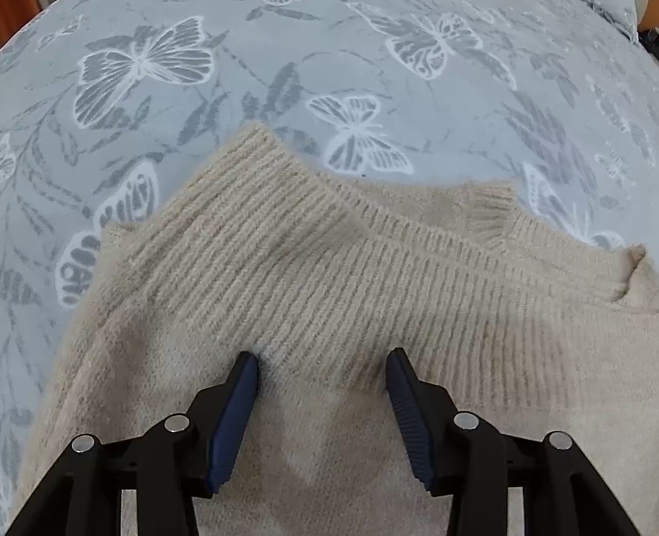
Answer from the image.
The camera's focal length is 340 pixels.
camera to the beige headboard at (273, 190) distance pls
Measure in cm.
I don't see a beige headboard.

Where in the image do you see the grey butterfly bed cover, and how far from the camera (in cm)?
(321, 55), 20.0 cm

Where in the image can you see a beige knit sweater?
(349, 299)

